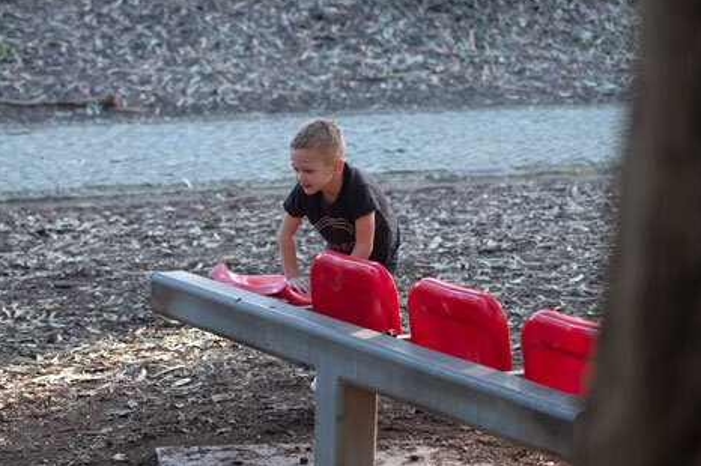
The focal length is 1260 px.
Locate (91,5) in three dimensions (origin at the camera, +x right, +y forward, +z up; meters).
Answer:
(-3.00, 14.42, 2.63)

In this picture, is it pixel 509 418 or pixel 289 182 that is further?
pixel 289 182

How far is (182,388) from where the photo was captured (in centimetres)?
537

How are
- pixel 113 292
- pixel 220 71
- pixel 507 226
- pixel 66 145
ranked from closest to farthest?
pixel 113 292 < pixel 507 226 < pixel 66 145 < pixel 220 71

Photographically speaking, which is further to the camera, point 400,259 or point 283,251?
point 400,259

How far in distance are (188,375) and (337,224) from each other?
38.2 inches

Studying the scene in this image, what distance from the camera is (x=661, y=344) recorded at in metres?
1.51

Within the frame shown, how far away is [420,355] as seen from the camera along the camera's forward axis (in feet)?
12.1

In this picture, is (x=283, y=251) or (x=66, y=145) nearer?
(x=283, y=251)

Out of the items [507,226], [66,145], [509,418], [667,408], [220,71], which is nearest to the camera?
[667,408]

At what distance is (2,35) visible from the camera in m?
13.7

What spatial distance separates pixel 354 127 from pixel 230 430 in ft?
23.5

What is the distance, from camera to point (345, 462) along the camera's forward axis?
4.20m

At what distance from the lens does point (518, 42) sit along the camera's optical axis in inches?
587

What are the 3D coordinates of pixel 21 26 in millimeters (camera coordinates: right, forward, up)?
(-3671, 13896, 2315)

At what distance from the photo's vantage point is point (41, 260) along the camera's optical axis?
7.41 m

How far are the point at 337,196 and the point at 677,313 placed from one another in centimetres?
379

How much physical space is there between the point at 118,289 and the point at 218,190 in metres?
2.53

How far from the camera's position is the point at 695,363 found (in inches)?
58.6

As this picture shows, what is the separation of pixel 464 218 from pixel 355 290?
4.41 metres

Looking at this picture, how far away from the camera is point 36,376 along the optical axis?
545cm

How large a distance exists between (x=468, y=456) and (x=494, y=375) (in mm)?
1312

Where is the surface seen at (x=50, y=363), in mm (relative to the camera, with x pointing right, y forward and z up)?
(-1366, 5632, -592)
